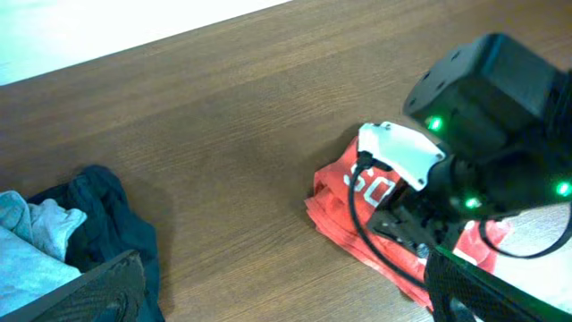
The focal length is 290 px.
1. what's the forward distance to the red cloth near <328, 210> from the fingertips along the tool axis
About 27.3 cm
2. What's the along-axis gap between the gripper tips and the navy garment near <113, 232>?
About 23.0 cm
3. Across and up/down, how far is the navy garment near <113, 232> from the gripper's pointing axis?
Left: 22.9 cm and down: 18.0 cm
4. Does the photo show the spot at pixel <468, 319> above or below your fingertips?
Below
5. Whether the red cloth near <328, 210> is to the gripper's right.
Yes
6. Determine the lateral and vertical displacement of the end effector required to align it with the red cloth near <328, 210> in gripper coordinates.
Right: 5.9 cm and down: 17.4 cm
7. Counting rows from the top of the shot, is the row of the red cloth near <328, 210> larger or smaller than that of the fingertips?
Smaller
